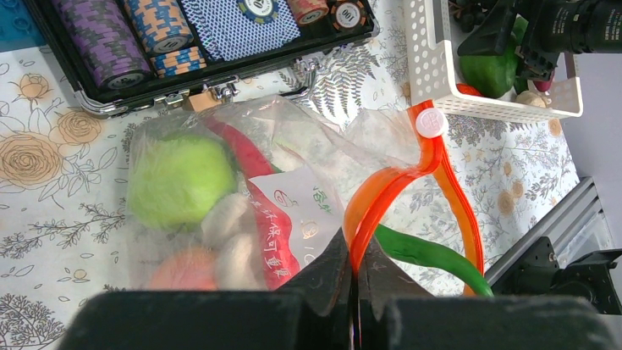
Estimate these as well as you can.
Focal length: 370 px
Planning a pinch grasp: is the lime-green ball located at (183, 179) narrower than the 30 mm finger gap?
Nope

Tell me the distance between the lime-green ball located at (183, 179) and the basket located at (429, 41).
Around 32 cm.

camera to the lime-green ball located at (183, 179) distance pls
About 26 cm.

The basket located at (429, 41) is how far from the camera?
44 cm from the camera.

